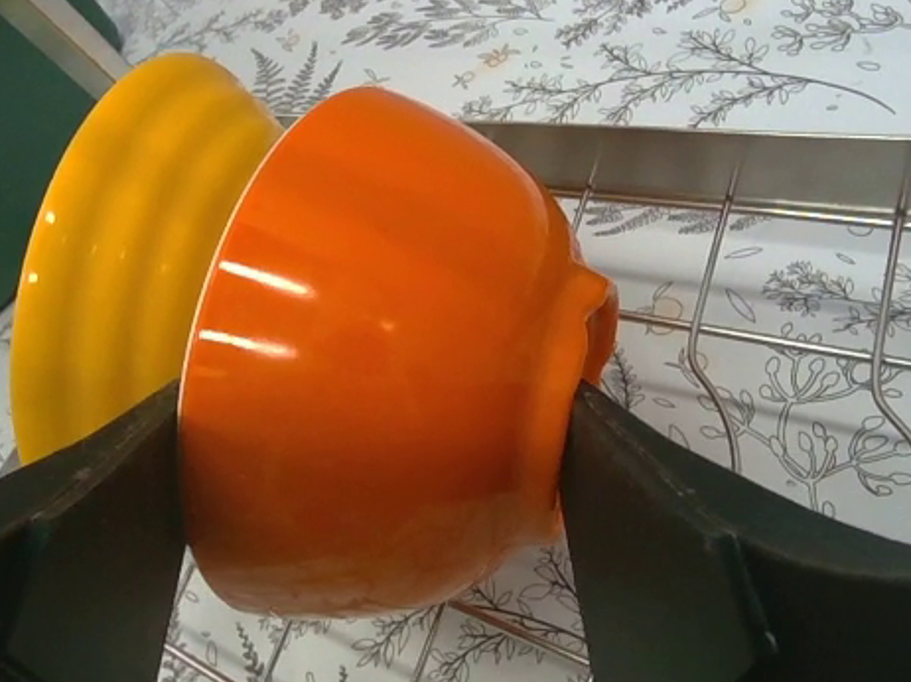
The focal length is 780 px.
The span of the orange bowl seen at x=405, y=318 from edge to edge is 6.4 cm.
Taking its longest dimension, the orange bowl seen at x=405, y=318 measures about 9.6 cm.
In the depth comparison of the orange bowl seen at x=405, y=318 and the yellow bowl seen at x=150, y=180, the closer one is the orange bowl.
